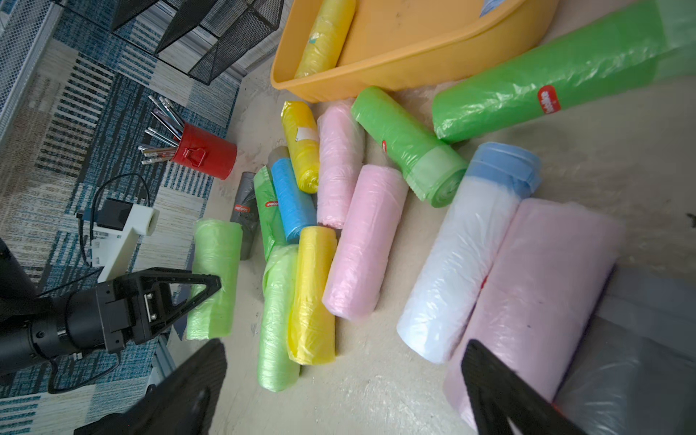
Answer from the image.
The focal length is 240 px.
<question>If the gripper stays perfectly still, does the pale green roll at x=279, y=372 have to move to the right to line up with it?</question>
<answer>Yes.</answer>
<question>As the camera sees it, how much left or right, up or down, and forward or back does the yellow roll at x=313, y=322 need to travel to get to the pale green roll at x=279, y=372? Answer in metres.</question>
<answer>left 0.039 / down 0.058 / forward 0.017</answer>
